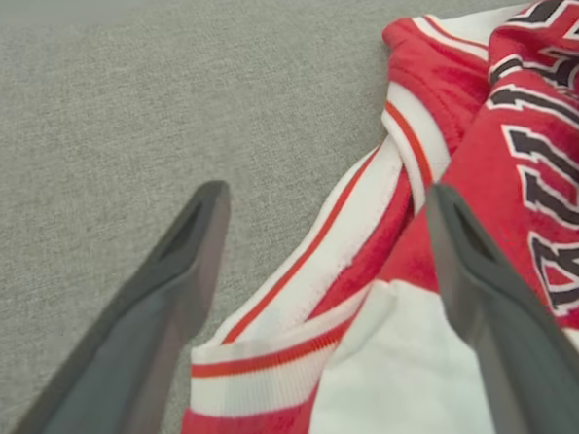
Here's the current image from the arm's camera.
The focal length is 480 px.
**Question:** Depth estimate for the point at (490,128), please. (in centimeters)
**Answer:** 14.8 centimeters.

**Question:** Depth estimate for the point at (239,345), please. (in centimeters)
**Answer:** 14.2 centimeters.

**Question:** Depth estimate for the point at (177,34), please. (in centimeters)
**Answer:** 26.1 centimeters.

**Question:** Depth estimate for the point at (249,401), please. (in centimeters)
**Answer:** 13.1 centimeters.

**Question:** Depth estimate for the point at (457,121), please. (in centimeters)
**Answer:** 16.5 centimeters.

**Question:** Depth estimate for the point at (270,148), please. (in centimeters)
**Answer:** 19.8 centimeters.

